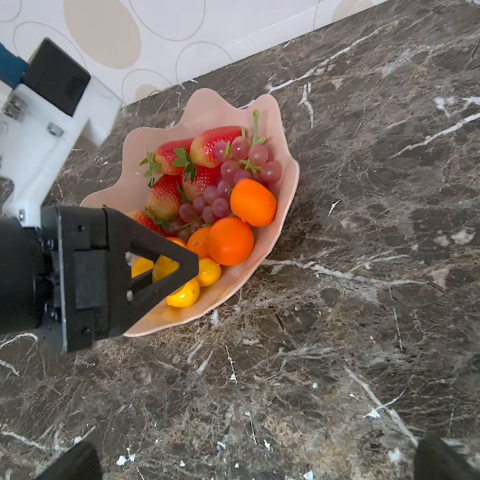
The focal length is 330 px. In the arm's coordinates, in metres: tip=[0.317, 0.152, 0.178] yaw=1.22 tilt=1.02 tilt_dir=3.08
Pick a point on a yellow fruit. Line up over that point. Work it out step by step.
Yellow fruit: at (208, 274)
Spot straight below the gripper: (356, 453)
Gap right in the image ≈ -0.102 m
Gap up in the image ≈ 0.133 m
Image right, in the arm's axes = (cos(yaw), sin(yaw)) = (cos(1.22), sin(1.22)) = (0.344, 0.939)
Image up, in the arm's axes = (-sin(yaw), cos(yaw)) = (-0.939, 0.344)
Move = gap right × image right + gap up × image up = -0.102 × (0.344, 0.939) + 0.133 × (-0.939, 0.344) = (-0.160, -0.050) m
Target = tip + move = (0.317, 0.152) + (-0.160, -0.050) = (0.157, 0.102) m
Distance to move = √((-0.160)² + (-0.050)²) = 0.168 m
Lined up before the move (within 0.02 m)? 0.168 ≥ 0.02, so no
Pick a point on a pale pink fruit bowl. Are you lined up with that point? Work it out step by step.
Pale pink fruit bowl: at (208, 112)
Spot straight below the gripper: (356, 453)
Gap right in the image ≈ -0.104 m
Gap up in the image ≈ 0.312 m
Image right, in the arm's axes = (cos(yaw), sin(yaw)) = (cos(1.22), sin(1.22)) = (0.344, 0.939)
Image up, in the arm's axes = (-sin(yaw), cos(yaw)) = (-0.939, 0.344)
Move = gap right × image right + gap up × image up = -0.104 × (0.344, 0.939) + 0.312 × (-0.939, 0.344) = (-0.329, 0.010) m
Target = tip + move = (0.317, 0.152) + (-0.329, 0.010) = (-0.012, 0.162) m
Distance to move = √((-0.329)² + 0.010²) = 0.329 m
Lined up (within 0.02 m)? 0.329 ≥ 0.02, so no
